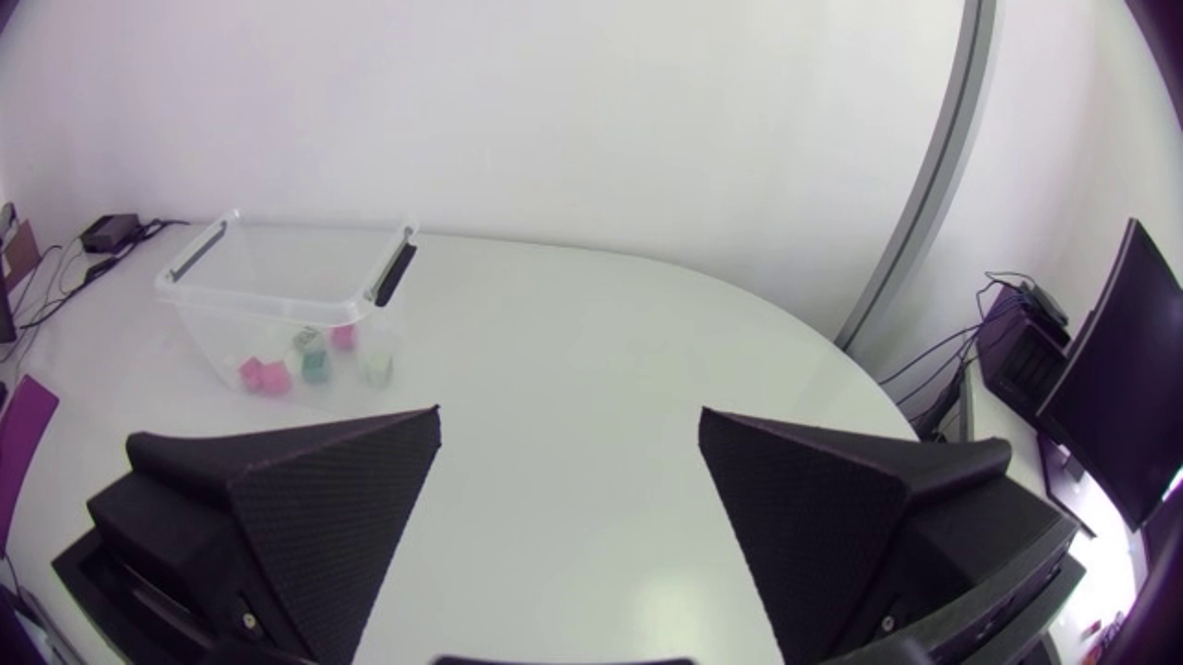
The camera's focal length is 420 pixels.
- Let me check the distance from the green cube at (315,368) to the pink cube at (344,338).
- approx. 7.4 centimeters
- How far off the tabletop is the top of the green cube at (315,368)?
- approx. 9.4 centimeters
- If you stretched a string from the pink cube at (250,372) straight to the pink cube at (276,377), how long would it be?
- approx. 4.2 centimeters
